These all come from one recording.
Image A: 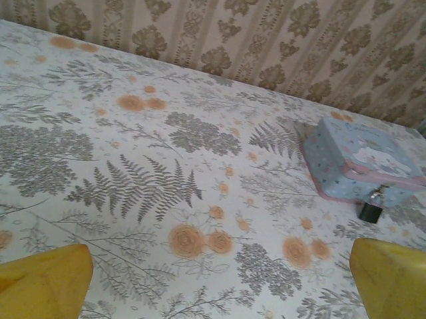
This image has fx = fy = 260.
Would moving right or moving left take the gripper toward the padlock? right
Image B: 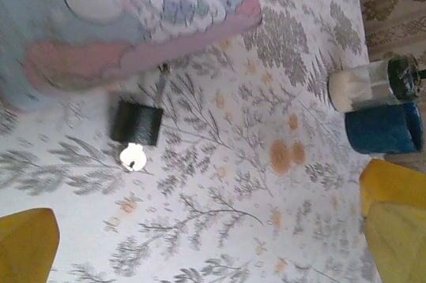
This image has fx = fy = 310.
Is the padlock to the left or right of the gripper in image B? left
